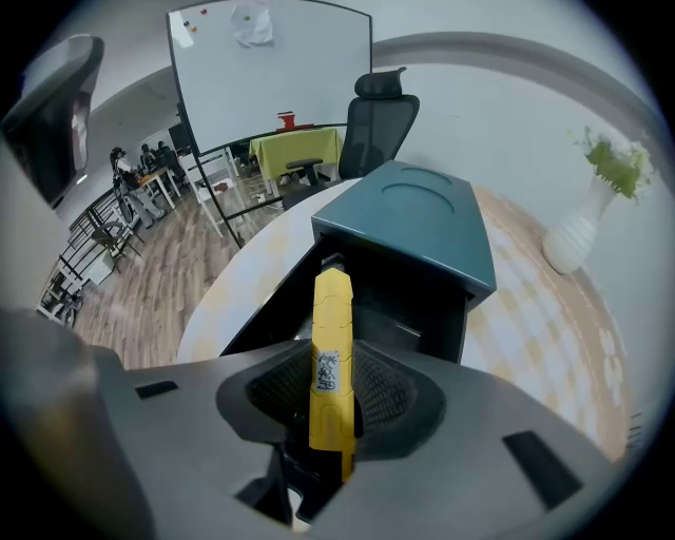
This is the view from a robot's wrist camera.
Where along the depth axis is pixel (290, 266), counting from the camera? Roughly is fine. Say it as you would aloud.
Nineteen centimetres.

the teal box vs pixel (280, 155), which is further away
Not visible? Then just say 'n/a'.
Pixel (280, 155).

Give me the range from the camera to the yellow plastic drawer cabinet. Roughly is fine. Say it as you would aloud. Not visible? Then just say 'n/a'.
n/a

